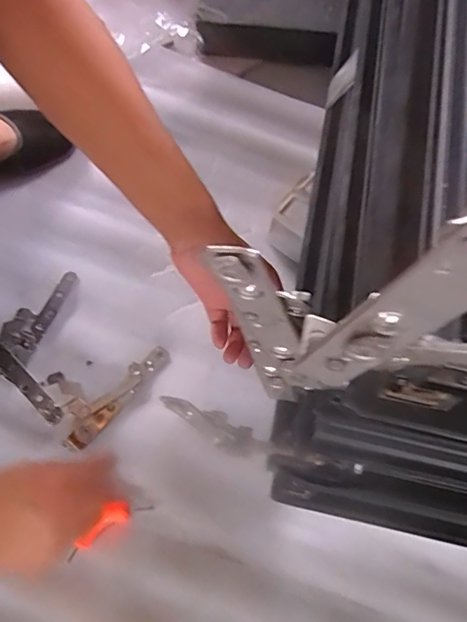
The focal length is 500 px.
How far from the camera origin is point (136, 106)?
1.217ft

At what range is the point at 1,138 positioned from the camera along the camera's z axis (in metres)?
0.609

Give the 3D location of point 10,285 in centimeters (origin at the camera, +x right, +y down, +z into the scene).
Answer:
(-26.6, -3.0, 58.0)

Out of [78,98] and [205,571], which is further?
[205,571]

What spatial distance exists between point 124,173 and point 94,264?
0.235 m

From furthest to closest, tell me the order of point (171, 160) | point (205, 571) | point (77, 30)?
point (205, 571)
point (171, 160)
point (77, 30)

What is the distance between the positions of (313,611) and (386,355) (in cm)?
42.5

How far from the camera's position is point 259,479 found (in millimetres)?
504

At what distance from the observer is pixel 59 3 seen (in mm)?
331

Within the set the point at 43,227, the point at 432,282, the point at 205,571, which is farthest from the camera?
the point at 43,227

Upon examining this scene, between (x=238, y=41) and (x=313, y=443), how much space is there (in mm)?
617

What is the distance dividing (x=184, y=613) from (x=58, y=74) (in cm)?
45.3

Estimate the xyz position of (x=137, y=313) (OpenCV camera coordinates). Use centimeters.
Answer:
(-11.4, 0.3, 58.1)

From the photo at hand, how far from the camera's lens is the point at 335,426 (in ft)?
1.159

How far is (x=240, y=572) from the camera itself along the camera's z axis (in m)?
0.471

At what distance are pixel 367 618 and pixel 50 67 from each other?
550 millimetres

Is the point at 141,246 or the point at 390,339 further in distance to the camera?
the point at 141,246

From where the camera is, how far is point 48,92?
0.362 meters

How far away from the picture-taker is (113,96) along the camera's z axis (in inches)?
14.20

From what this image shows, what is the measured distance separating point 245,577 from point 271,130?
0.558 m

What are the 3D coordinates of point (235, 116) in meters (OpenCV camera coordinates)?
(0.002, -0.275, 0.708)

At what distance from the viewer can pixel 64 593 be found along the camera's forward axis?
44.5 centimetres

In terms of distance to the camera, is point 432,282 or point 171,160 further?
point 171,160
